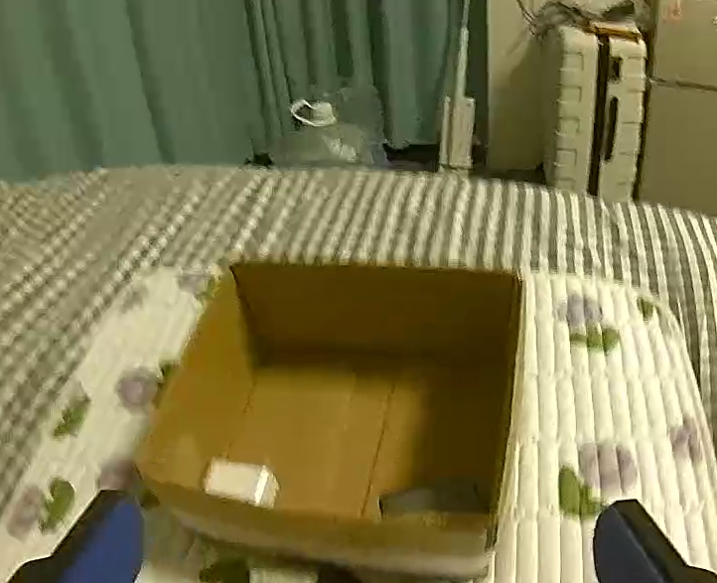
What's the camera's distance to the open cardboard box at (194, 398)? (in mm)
around 410 mm
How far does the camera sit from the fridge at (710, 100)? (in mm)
around 1607 mm
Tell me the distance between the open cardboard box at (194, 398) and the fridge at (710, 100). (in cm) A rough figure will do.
around 182 cm
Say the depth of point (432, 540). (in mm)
around 309 mm
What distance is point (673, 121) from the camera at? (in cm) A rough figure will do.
around 167 cm
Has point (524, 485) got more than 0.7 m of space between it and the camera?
no
